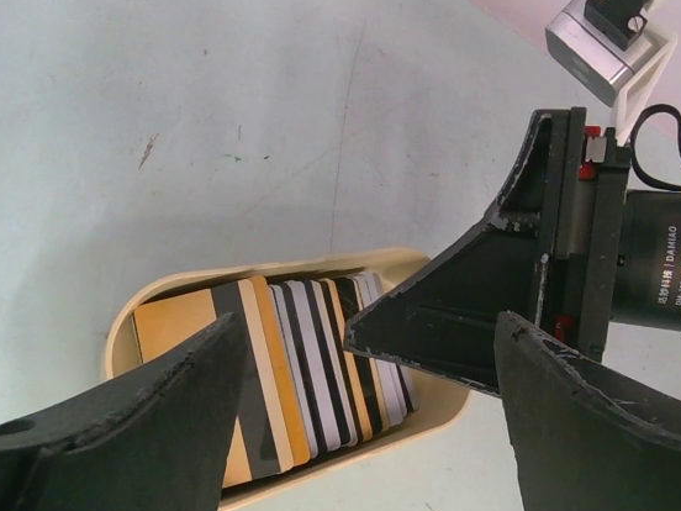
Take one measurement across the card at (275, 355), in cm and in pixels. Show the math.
Physical size ≈ 8.5 cm
Edge pixels: (253, 276), (305, 462)
Size in pixels = √((305 - 253)² + (462 - 276)²) = 193 px
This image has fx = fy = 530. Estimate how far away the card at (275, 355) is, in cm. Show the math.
Depth = focal length × physical size / size in pixels = 530 × 8.5 / 193 = 23.3 cm
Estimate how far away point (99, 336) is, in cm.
24.7
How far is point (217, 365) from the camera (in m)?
0.12
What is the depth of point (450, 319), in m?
0.20
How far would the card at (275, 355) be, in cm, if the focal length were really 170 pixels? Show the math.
Depth = focal length × physical size / size in pixels = 170 × 8.5 / 193 = 7.5 cm
